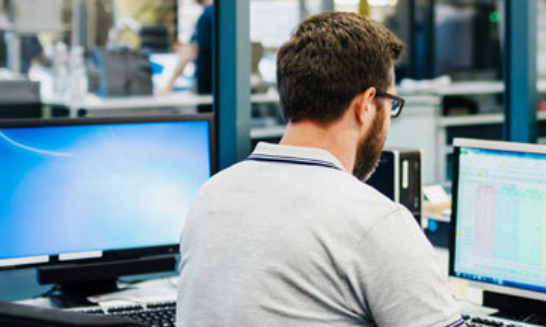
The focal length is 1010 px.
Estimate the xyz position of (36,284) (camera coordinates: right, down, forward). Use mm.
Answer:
(-644, 331, 2834)

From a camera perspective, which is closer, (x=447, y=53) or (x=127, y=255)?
(x=127, y=255)

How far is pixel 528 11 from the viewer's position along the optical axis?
12.1 ft

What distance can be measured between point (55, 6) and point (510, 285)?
1.99 metres

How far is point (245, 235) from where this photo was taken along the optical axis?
4.81 ft

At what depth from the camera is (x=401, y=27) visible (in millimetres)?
10158

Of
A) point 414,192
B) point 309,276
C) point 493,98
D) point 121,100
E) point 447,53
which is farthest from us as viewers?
point 447,53

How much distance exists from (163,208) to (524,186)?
89 centimetres

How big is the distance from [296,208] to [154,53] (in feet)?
18.3

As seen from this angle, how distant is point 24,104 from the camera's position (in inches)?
140

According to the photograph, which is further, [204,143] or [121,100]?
[121,100]

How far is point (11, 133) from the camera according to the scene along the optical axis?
7.71ft

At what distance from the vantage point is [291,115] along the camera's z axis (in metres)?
1.58

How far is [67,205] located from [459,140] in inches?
36.5

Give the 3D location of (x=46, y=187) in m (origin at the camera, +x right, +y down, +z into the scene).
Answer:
(-0.52, 0.06, 2.39)

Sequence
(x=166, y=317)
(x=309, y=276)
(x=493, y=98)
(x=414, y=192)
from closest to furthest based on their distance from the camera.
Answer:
(x=309, y=276) → (x=166, y=317) → (x=414, y=192) → (x=493, y=98)

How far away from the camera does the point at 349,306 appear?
1.45 metres

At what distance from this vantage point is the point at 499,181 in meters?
2.19

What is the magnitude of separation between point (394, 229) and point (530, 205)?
0.81 m

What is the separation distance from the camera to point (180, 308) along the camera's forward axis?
1542 mm

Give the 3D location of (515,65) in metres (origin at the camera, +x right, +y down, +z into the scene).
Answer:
(0.91, -0.37, 3.74)

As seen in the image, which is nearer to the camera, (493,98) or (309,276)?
(309,276)

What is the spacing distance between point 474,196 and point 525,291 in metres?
0.24
